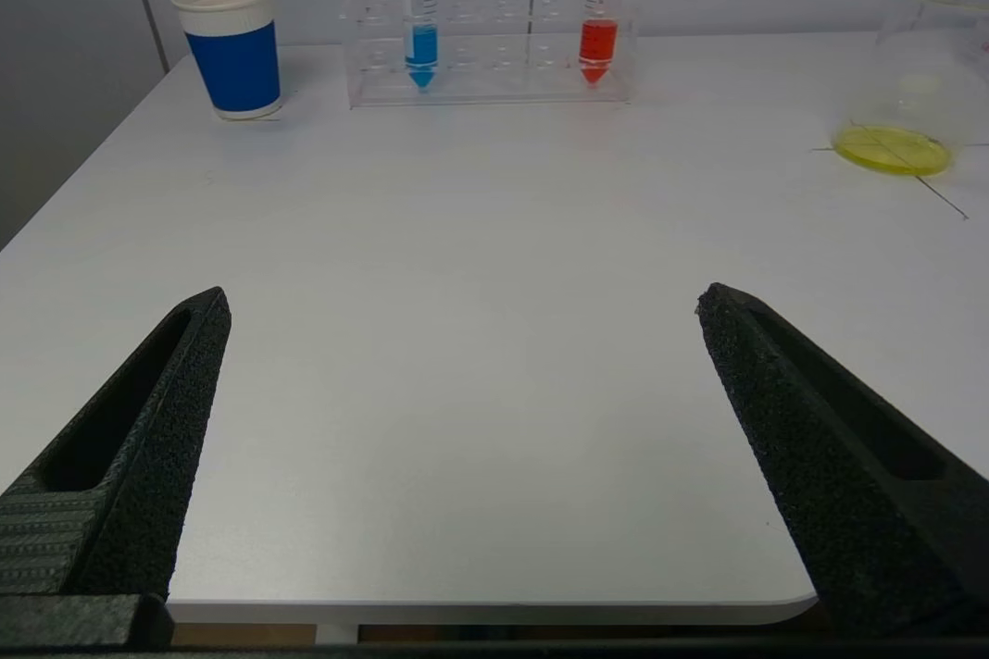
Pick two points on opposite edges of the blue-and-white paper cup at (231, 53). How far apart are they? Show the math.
Physical span ≈ 6.4 cm
Edges: (195, 57), (276, 49)
Span in pixels = sqrt((276 - 195)^2 + (57 - 49)^2) = 81 px
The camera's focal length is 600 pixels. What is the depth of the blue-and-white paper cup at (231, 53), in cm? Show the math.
Distance = focal length * physical span / span in pixels = 600 * 6.4 / 81 = 47.4 cm
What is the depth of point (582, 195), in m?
0.39
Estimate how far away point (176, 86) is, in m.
0.57
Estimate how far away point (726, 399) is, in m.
0.26
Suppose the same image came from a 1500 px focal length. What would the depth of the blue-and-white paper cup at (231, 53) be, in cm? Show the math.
Distance = focal length * physical span / span in pixels = 1500 * 6.4 / 81 = 118.5 cm
